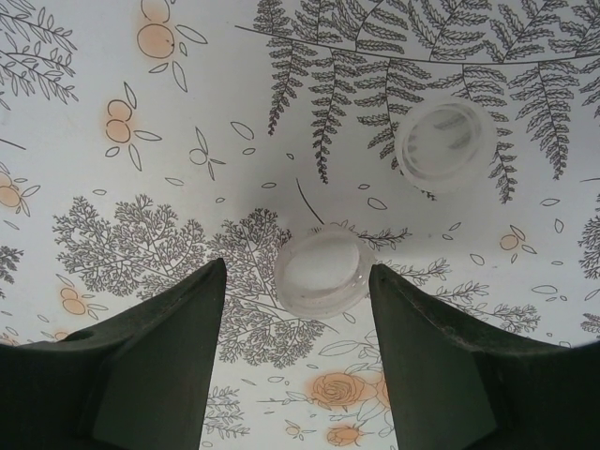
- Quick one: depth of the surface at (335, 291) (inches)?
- 7 in
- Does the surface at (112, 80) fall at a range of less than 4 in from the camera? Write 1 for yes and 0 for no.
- 0
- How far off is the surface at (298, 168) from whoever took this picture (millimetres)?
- 143 mm
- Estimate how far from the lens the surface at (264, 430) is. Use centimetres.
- 22 cm
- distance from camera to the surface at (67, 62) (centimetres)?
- 13 cm
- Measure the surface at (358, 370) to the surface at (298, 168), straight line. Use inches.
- 4 in
